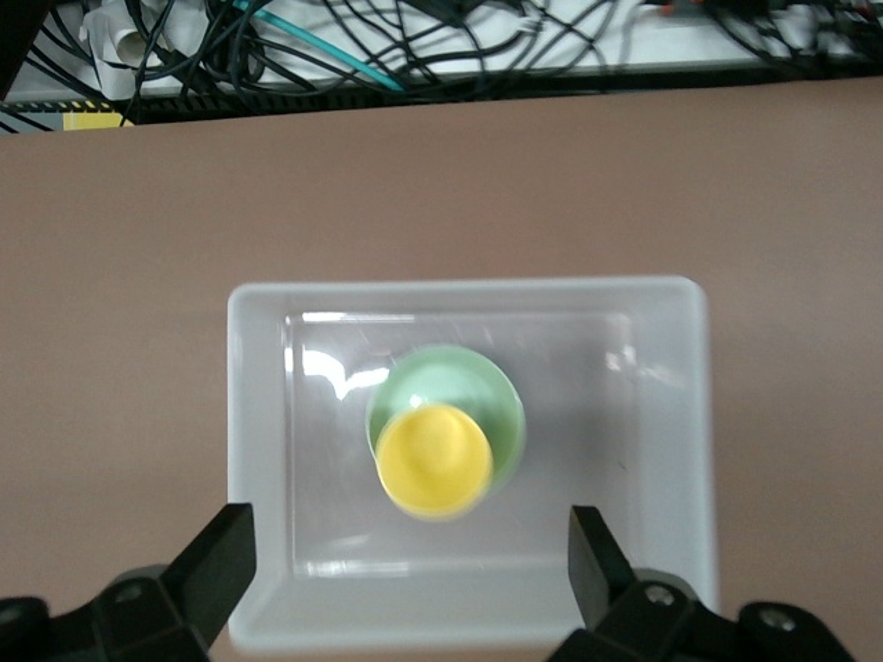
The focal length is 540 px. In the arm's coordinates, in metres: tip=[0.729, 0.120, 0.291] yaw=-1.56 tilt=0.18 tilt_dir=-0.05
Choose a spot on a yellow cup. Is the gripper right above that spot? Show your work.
Yellow cup: pixel (435, 462)
Where the gripper would land: (428, 454)
Offset right in the picture ≈ 0.004 m
Offset up in the picture ≈ -0.006 m
Picture right, in the arm's axes = (cos(yaw), sin(yaw)) = (cos(-1.56), sin(-1.56)) = (0.011, -1.000)
Picture up, in the arm's axes = (-sin(yaw), cos(yaw)) = (1.000, 0.011)
Move = offset right * picture right + offset up * picture up = 0.004 * (0.011, -1.000) + (-0.006) * (1.000, 0.011) = (-0.006, -0.004) m
New position = tip + move = (0.729, 0.120) + (-0.006, -0.004) = (0.723, 0.116) m
Length of the move = sqrt((-0.006)^2 + (-0.004)^2) = 0.007 m
Lined up (within 0.02 m)? 0.007 < 0.02, so yes
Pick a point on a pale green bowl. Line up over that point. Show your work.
Pale green bowl: pixel (461, 393)
Where the gripper would land: (428, 454)
Offset right in the picture ≈ 0.024 m
Offset up in the picture ≈ 0.040 m
Picture right, in the arm's axes = (cos(yaw), sin(yaw)) = (cos(-1.56), sin(-1.56)) = (0.011, -1.000)
Picture up, in the arm's axes = (-sin(yaw), cos(yaw)) = (1.000, 0.011)
Move = offset right * picture right + offset up * picture up = 0.024 * (0.011, -1.000) + 0.040 * (1.000, 0.011) = (0.040, -0.024) m
New position = tip + move = (0.729, 0.120) + (0.040, -0.024) = (0.769, 0.096) m
Length of the move = sqrt(0.040^2 + (-0.024)^2) = 0.047 m
Lined up to begin with (within 0.02 m)? 0.047 >= 0.02, so no
